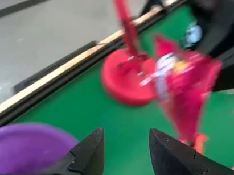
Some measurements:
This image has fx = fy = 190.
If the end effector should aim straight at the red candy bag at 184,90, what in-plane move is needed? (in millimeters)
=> right by 41 and up by 21
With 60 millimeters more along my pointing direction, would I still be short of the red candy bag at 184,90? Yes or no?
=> no
